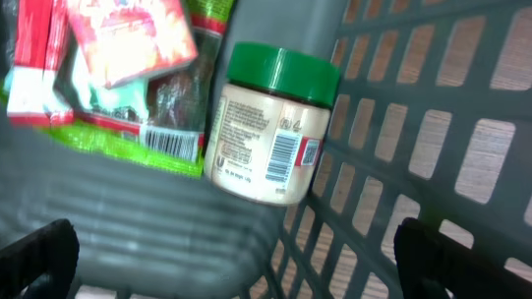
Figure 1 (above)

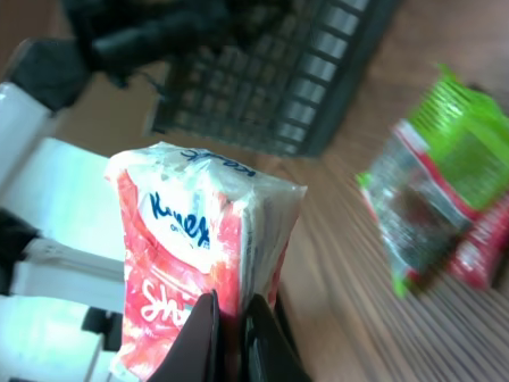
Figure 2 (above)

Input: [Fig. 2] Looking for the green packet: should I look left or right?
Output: right
